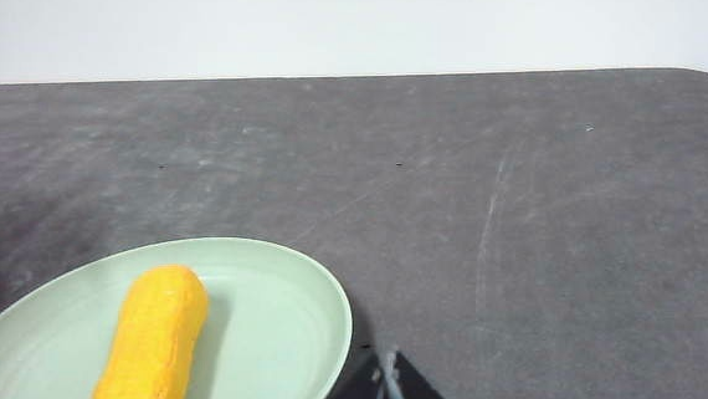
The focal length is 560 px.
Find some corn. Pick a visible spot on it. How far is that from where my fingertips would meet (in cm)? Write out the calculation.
Where the fingertips would meet: pixel (385, 367), depth: about 13.4 cm
Corn: pixel (147, 366), depth: about 25.7 cm
Ahead = object depth - fingertip depth = 25.7 - 13.4 = 12.3 cm
Right of the fingertips: about -10.9 cm
Down from the fingertips: about 2.3 cm
Straight-line distance = sqrt(ahead^2 + right^2 + down^2) = sqrt(12.3^2 + (-10.9)^2 + 2.3^2) = 16.6 cm
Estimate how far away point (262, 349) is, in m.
0.311
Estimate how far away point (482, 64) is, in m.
0.738
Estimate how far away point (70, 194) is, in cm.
49.5
